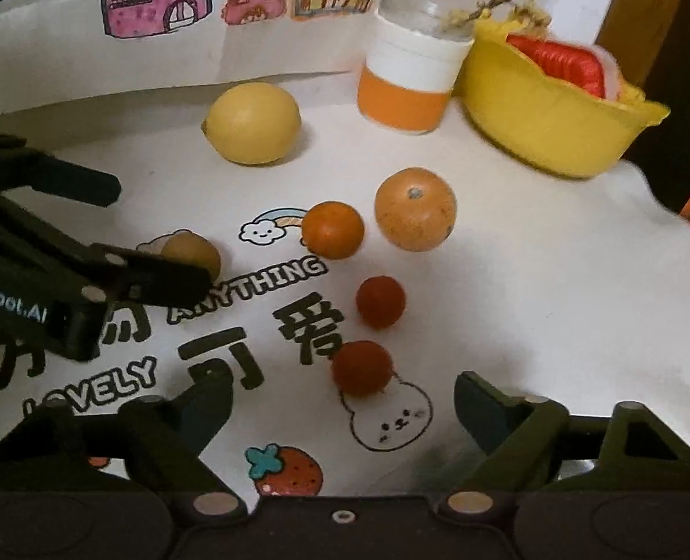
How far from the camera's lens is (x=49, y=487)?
0.159 feet

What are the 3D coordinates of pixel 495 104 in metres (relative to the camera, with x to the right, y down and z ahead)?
(0.128, -0.149, 0.332)

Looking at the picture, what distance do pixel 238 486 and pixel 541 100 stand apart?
1.062ft

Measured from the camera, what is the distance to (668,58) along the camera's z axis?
14.10 inches

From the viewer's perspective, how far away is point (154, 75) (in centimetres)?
25.1

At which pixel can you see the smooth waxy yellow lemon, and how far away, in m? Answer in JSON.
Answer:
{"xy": [252, 131], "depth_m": 0.250}

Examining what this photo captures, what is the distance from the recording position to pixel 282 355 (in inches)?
7.54

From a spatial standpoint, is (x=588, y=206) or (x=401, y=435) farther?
(x=588, y=206)

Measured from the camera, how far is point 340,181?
28.8cm

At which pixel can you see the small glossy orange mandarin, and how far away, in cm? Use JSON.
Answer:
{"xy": [333, 230], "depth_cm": 22.3}

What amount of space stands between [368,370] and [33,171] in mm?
186

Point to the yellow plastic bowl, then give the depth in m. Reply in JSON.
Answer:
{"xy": [542, 119], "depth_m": 0.305}

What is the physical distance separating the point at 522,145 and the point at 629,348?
0.194 metres

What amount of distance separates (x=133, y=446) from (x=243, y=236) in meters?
0.174

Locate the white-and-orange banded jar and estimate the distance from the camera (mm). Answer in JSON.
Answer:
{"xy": [412, 78], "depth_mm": 310}

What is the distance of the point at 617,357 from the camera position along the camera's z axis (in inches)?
9.03

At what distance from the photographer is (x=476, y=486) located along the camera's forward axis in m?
0.061

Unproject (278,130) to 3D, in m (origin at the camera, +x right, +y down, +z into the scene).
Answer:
(-0.041, -0.092, 0.255)

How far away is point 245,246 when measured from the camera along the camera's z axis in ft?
0.756

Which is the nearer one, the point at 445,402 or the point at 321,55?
the point at 445,402

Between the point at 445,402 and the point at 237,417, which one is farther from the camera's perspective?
the point at 445,402
